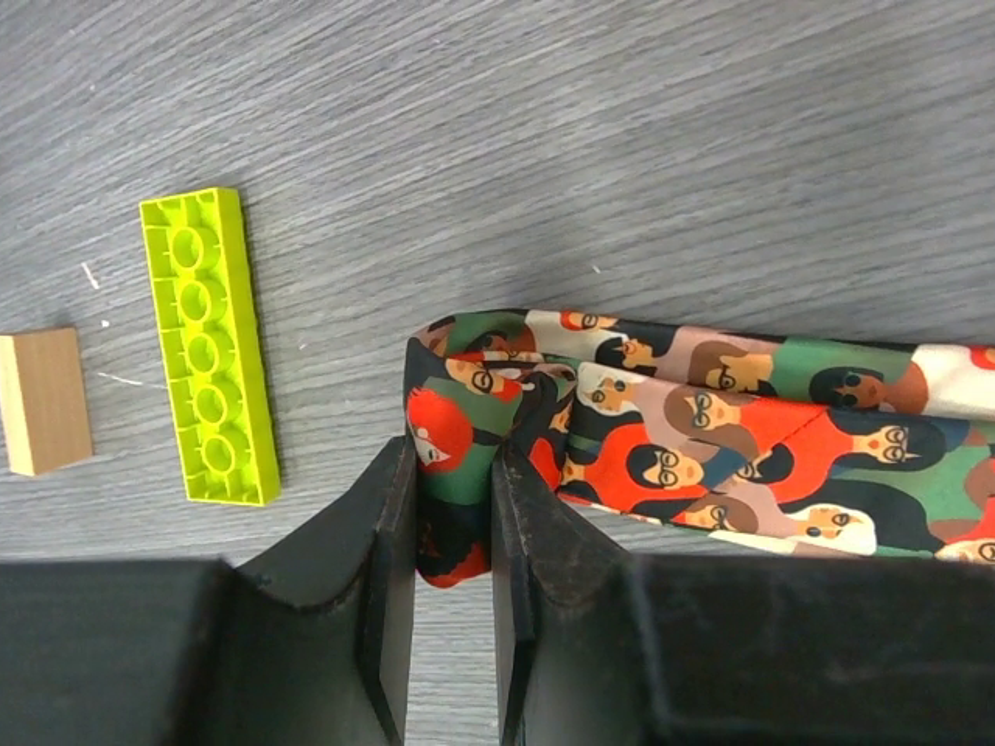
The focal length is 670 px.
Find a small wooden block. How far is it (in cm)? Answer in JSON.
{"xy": [33, 356], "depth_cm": 23.4}
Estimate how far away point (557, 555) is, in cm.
8.3
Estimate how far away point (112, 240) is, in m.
0.23
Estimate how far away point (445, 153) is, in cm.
17.8
